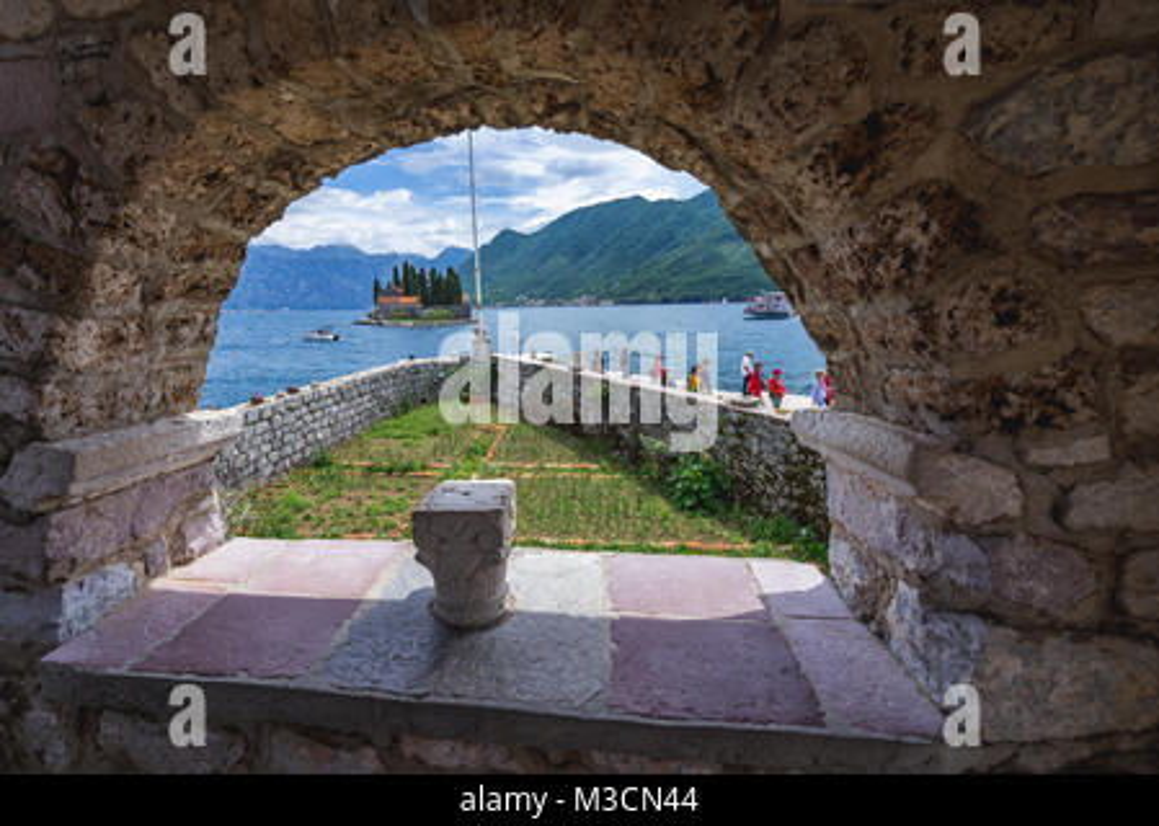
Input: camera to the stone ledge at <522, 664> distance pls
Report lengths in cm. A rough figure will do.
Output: 156 cm.
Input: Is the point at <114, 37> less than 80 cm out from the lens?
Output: No.
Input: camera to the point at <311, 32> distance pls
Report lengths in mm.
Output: It's 1421 mm away.
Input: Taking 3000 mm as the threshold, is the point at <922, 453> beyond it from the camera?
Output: No.
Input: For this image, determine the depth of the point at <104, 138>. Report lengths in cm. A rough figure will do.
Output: 151 cm, roughly.
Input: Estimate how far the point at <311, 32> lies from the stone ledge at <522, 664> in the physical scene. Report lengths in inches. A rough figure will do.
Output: 60 in
